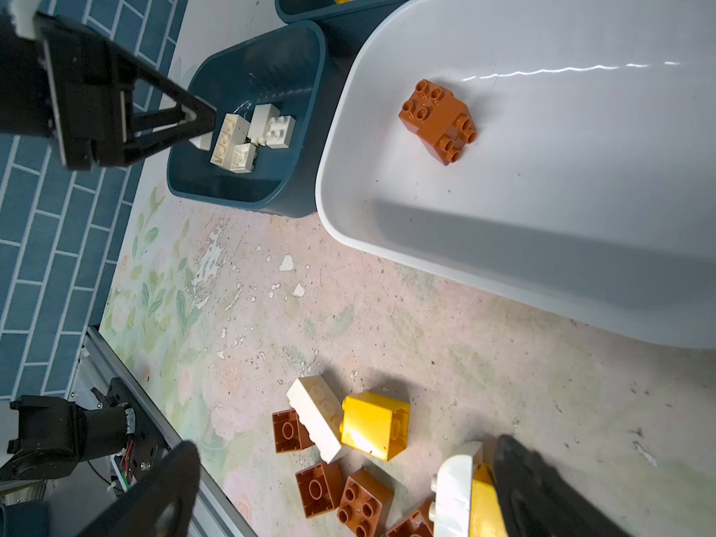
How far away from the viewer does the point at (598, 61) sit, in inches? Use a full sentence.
The depth of the point at (598, 61) is 8.0 inches.
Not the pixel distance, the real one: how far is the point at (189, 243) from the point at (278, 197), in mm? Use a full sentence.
The estimated distance from the point at (278, 197) to the point at (189, 243) is 269 millimetres.
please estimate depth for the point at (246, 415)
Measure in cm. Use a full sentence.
Relative to the camera, the point at (246, 415) sits at a depth of 32.1 centimetres.
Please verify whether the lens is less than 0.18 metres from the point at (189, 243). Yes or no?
no
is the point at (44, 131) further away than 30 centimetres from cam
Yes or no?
no
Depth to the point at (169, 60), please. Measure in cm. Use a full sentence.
The z-distance from the camera to the point at (169, 60) is 65.4 centimetres.
